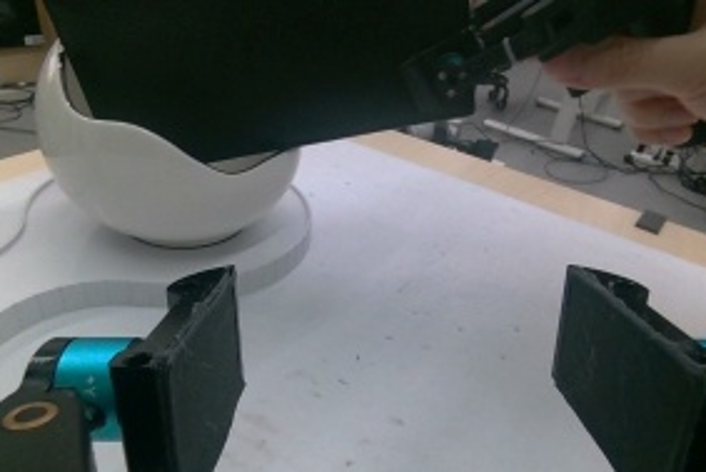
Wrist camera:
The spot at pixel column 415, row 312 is 0.0 centimeters above the table.
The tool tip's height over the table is 10.6 centimeters.
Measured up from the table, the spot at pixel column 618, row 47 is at 14.5 centimeters.
